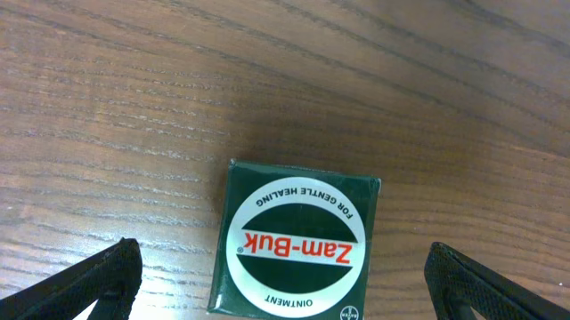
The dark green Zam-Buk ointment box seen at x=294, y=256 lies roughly 2 centimeters from the fingertips.
